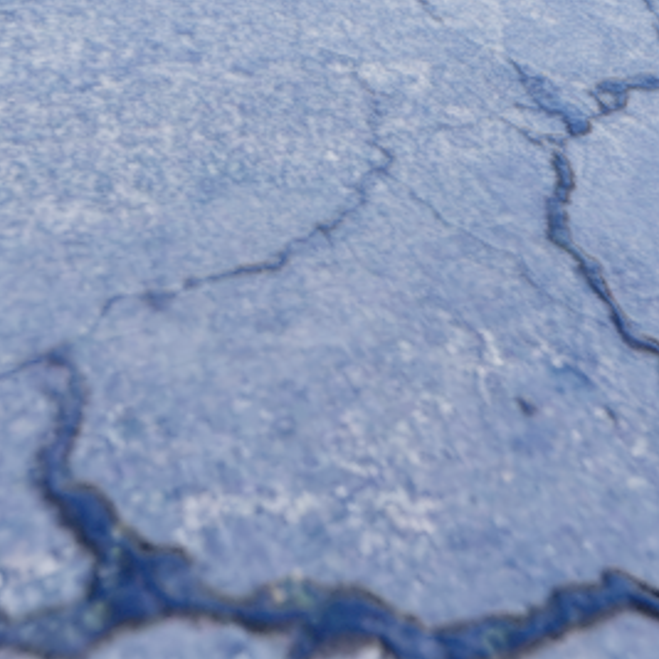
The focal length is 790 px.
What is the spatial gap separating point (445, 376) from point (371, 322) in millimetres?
97

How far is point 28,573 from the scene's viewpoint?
2.00ft

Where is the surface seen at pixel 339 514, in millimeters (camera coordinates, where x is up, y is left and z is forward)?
(-150, -12, 684)

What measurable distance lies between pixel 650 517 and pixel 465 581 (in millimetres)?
204

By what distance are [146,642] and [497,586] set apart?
0.90ft

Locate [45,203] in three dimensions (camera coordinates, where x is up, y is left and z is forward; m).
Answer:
(0.14, 0.30, 0.86)

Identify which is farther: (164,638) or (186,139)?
(186,139)

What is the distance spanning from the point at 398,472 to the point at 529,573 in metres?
0.14

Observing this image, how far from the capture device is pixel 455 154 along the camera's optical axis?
42.3 inches

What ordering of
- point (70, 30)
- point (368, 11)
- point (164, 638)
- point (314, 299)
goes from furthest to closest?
point (368, 11), point (70, 30), point (314, 299), point (164, 638)

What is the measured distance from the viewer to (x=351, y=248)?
905 millimetres

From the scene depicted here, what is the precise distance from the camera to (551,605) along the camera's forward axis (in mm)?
665

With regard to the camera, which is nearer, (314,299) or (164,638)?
(164,638)

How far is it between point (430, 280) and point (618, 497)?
1.00ft

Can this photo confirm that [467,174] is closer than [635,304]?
No

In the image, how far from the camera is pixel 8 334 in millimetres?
740

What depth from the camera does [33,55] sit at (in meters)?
1.03

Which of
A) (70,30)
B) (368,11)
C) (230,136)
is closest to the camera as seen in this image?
(230,136)

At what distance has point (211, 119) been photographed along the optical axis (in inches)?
40.0

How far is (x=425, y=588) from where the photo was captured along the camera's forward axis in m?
0.66

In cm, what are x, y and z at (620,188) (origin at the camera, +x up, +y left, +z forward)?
(21, -43, 110)

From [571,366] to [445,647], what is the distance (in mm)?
345

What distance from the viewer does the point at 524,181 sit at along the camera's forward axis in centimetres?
106
